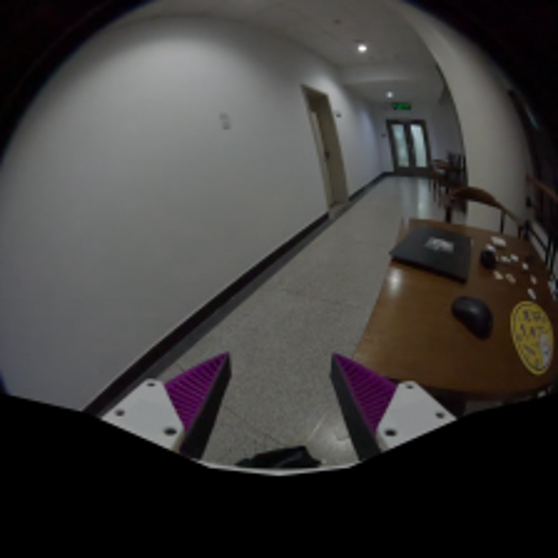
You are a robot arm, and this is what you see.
Q1. Estimate the distance from the camera to pixel x=292, y=205. Report lengths in centimetres. No need to be exact. Leave out the unit.
A1. 243

Q2. From the camera, how far is pixel x=270, y=178? Report lengths in centimetres. No need to be exact. Leave out the unit.
A2. 205

Q3. i need the depth for pixel x=300, y=404
Report lengths in centimetres. No need to be exact. Leave out the unit.
A3. 97

Q4. Camera distance of pixel x=272, y=240? Report lengths in centimetres. No need to be exact. Leave out the unit.
A4. 227

Q5. Guess how far pixel x=377, y=150 is from the lens. Report lengths in centimetres. No need to be exact. Leave out the unit.
A5. 530

Q6. what is distance of pixel x=367, y=447 to the camera
Report lengths in centimetres. No need to be exact. Leave out the unit.
A6. 6

Q7. What's the range from the camera to pixel x=282, y=180? Report lengths in centimetres. No need to be exact. Leave out the unit.
A7. 220

